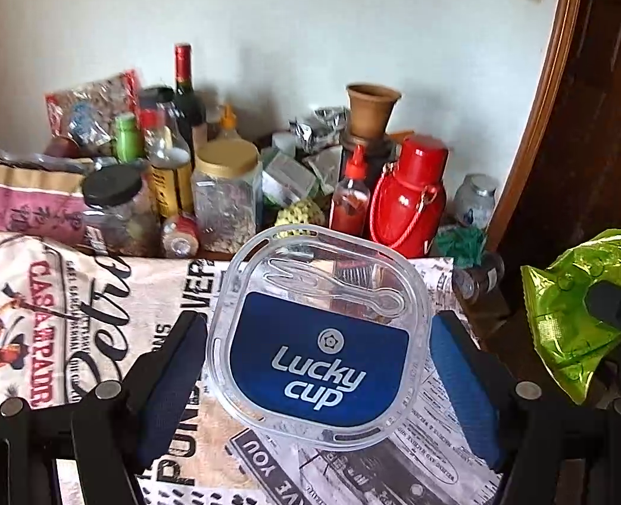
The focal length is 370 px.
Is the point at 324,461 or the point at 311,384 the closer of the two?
the point at 311,384

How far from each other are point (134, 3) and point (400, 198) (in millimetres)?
625

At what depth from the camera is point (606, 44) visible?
3.205ft

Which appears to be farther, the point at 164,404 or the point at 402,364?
the point at 402,364

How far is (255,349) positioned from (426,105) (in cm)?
77.7

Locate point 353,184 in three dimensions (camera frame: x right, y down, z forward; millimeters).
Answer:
(64, -100, 530)

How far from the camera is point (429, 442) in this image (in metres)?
0.353

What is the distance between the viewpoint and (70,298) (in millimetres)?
447

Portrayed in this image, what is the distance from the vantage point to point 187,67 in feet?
1.654

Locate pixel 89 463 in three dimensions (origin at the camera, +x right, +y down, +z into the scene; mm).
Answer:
(-41, 40, 51)

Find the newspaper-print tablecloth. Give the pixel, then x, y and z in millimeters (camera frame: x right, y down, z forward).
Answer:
(90, 316), at (-304, 94, 438)

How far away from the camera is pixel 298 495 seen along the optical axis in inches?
12.07

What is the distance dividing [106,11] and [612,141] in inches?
71.16

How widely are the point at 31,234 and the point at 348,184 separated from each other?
51.8 centimetres

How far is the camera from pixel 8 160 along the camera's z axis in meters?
0.480

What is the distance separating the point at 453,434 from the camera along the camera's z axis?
0.358 metres

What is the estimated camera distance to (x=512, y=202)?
3.050ft

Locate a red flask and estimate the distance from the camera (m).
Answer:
(409, 202), 0.479 m

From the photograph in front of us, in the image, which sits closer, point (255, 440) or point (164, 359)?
point (164, 359)
